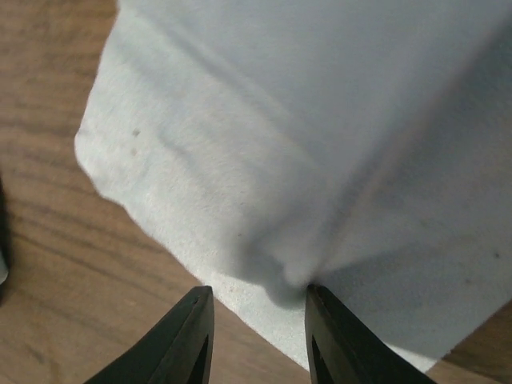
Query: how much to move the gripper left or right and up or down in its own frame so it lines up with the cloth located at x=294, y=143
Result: Go 0.9 centimeters to the right and 4.8 centimeters up.
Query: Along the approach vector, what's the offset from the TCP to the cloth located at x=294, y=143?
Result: About 0.8 centimeters, forward only.
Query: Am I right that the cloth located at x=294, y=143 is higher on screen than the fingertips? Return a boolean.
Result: True.
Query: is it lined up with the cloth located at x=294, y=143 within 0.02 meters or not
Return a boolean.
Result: false
